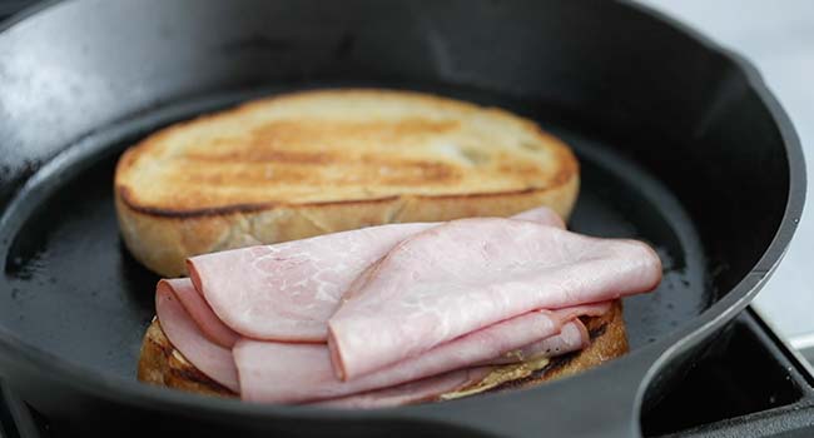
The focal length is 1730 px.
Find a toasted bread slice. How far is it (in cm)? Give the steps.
Position in the image: (499, 379)
Edges: (138, 372), (626, 349)
Apparent size = √((626 - 138)² + (372 - 349)²) = 489 px
Real size ≈ 13.8 cm
Depth = focal length · real size / apparent size = 1730 · 13.8 / 489 = 48.8 cm
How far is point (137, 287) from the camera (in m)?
0.569
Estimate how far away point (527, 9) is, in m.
0.691
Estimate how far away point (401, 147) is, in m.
0.618
